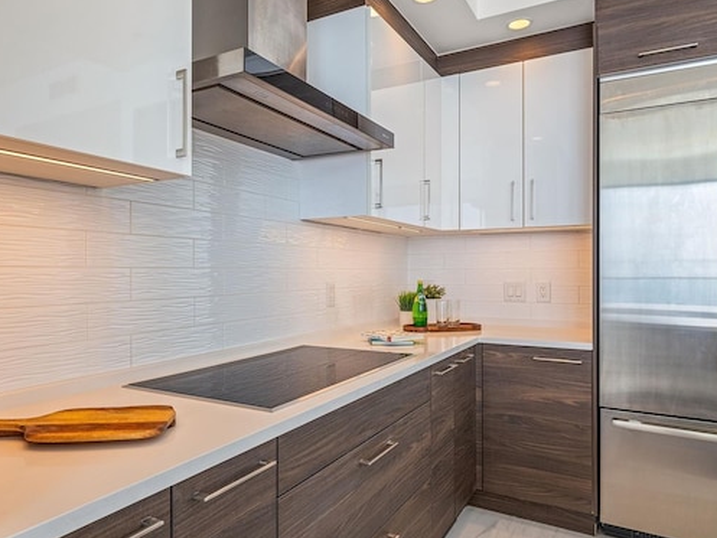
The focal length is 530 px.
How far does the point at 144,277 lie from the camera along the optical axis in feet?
5.29

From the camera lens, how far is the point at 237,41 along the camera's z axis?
1.74 metres

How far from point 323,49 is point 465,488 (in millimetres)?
2052

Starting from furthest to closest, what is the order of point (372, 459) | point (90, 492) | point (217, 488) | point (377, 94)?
point (377, 94), point (372, 459), point (217, 488), point (90, 492)

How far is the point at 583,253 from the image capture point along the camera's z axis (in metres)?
2.97

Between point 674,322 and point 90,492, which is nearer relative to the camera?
point 90,492

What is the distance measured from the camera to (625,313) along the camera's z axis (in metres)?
2.32

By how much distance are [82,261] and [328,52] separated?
1.31 m

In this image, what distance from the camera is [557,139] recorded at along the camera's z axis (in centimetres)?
269

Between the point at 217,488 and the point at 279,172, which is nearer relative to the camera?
the point at 217,488

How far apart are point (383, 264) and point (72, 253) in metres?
1.92

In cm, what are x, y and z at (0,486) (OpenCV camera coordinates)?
(-54, 33, 77)

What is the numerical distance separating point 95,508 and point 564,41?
2799mm

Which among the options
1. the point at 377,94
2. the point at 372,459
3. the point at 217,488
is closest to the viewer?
the point at 217,488

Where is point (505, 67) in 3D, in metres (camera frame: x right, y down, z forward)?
(0.76, -1.05, 2.80)

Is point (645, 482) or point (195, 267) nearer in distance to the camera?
point (195, 267)

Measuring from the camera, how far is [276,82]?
1.39 metres

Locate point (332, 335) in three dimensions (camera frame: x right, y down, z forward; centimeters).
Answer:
(-13, 32, 250)

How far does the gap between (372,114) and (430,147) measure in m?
0.62

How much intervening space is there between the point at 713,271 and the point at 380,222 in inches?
54.0

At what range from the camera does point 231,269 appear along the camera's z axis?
1962mm

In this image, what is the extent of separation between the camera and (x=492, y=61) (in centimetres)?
283

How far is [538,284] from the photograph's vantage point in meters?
3.07
